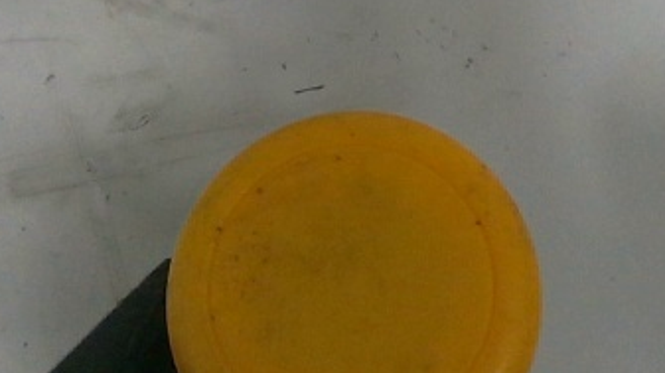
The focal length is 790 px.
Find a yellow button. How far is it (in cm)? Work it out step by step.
Position in the image: (354, 283)
Edge pixels: (168, 302), (539, 302)
Size in the image = 539 − 168 = 371 px
Physical size ≈ 3.7 cm
Depth = focal length × physical size / size in the image = 790 × 3.7 / 371 = 7.9 cm
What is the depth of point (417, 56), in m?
0.168
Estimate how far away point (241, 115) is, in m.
0.163
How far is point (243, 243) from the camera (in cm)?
8.0
